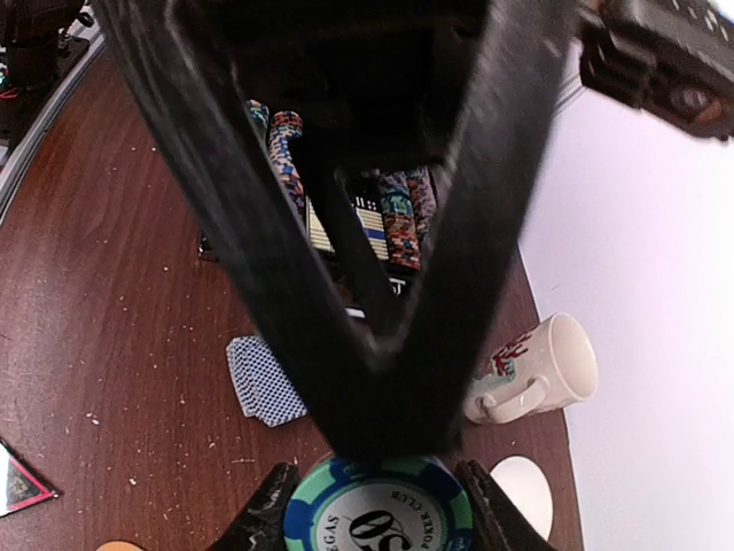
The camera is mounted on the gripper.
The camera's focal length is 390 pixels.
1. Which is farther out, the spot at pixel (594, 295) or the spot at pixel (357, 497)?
The farther one is the spot at pixel (594, 295).
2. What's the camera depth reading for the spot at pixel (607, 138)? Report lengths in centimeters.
The spot at pixel (607, 138) sits about 54.6 cm away.
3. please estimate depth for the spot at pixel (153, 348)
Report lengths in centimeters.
Depth: 26.9 cm.
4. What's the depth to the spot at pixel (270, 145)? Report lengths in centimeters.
39.4 cm.
